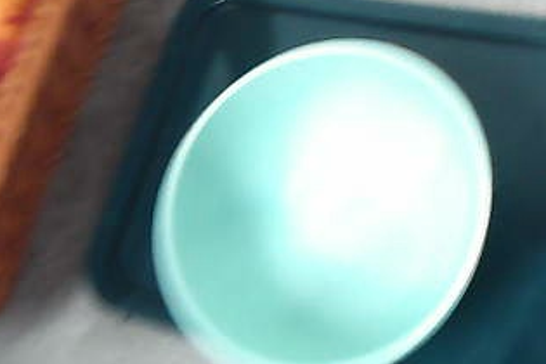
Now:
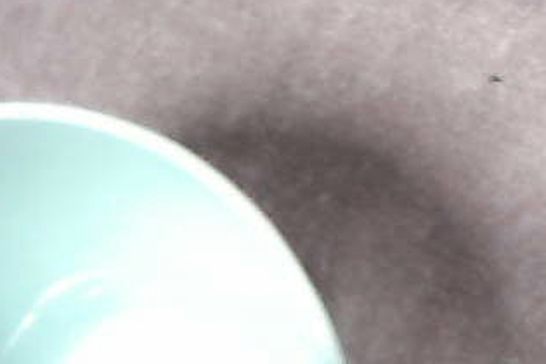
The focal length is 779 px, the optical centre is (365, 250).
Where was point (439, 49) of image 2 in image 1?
out of view
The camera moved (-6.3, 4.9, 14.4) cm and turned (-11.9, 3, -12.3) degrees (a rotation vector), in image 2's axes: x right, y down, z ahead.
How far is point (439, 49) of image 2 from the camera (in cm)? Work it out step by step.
In image 1: out of view, so can't triangulate
Depth ≈ 17.1 cm
